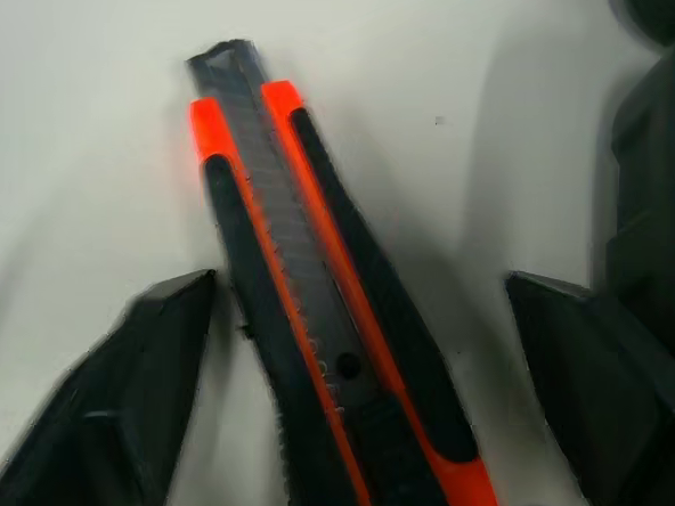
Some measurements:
[request] From this vantage point, how far off is the point at [216, 381] in millimetres?
[reply] 92 mm
[request] What depth does the camera see the point at [525, 390] at in millimetres?
[reply] 95 mm
[request] Estimate, in the real 3D scene, the distance from the point at [632, 309] to the point at [396, 441]. Use millimetres.
[reply] 53 mm
[request] Say which is more distant from the camera: the point at [469, 195] or the point at [317, 285].
[reply] the point at [469, 195]
[request] How far does the point at [632, 309] lie from the point of view of this shot in millimetres?
[reply] 87 mm
[request] What's the 3D distance the point at [317, 285] to the point at [176, 399] in millimetres?
[reply] 33 mm
